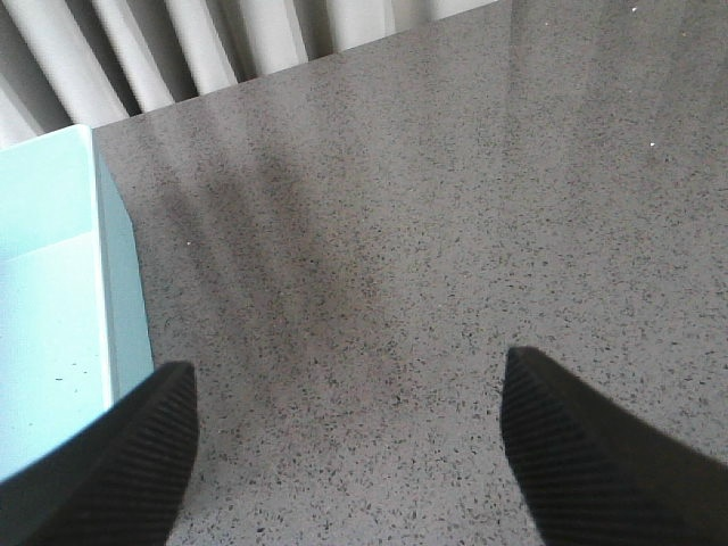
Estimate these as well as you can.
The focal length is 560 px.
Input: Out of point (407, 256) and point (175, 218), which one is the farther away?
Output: point (175, 218)
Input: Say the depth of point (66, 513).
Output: 2.7 inches
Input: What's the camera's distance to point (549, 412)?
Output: 3.6 inches
